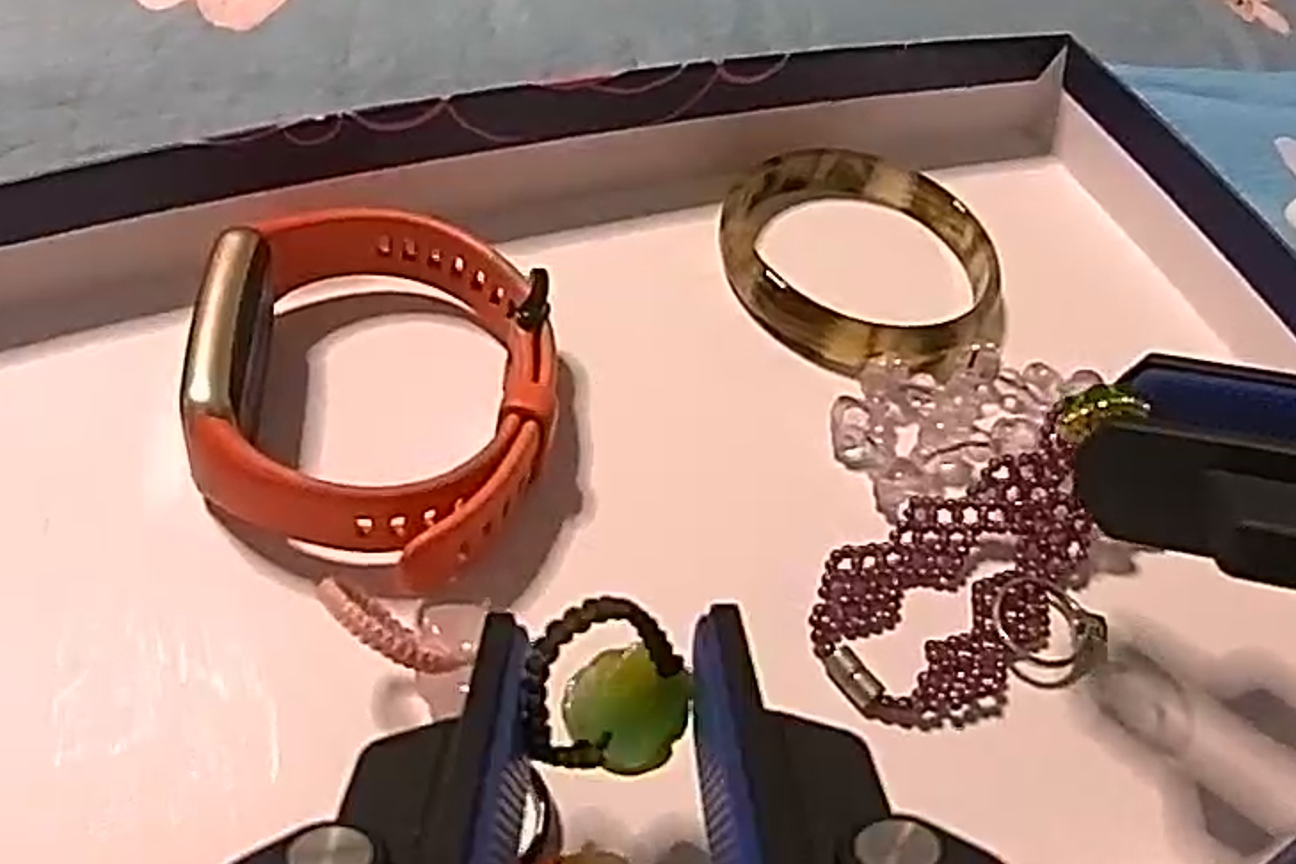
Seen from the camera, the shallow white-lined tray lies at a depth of six inches.
